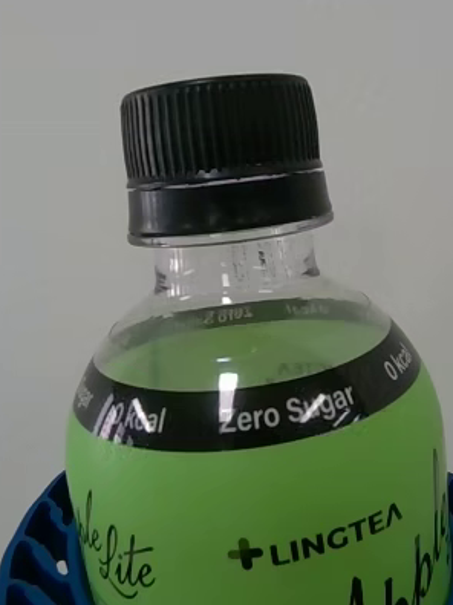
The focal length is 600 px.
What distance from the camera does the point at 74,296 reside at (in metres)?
0.23

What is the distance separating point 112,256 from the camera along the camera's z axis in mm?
221

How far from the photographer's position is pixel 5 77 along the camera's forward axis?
0.697 ft

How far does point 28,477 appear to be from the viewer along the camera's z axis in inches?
9.58

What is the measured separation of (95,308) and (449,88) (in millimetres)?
146

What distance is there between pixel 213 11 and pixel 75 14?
0.05m

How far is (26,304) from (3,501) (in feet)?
0.27

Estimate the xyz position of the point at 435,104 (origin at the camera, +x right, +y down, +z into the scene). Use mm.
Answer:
(70, -66, 192)

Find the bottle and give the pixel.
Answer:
[263, 510]

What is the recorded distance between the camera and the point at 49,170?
0.22 meters

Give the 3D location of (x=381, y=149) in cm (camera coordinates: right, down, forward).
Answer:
(5.3, -5.2, 19.8)

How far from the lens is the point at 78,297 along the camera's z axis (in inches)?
8.88

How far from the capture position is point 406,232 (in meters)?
0.20

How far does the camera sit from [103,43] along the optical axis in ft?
0.67
